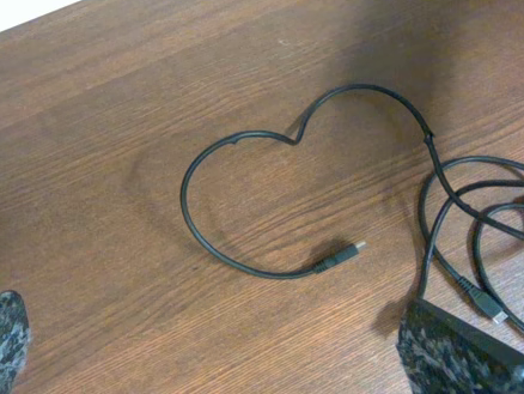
Depth to the small plug at (485, 302), please.
(A) 33.4 cm
(B) 78.2 cm
(C) 51.1 cm
A
How far does the small plug at (485, 302) sit to either side of the jaws?
(A) right: 23.0 cm
(B) left: 23.0 cm
A
